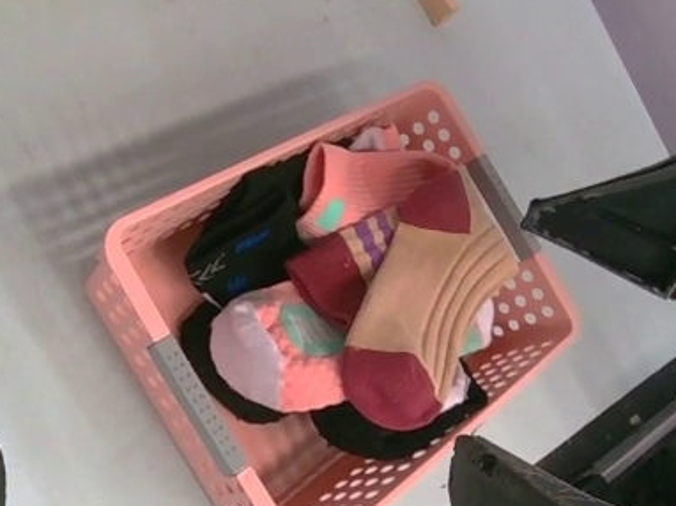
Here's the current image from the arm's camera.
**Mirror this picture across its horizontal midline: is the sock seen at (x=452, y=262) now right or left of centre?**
Right

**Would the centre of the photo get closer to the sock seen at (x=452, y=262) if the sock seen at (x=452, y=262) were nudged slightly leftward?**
Yes

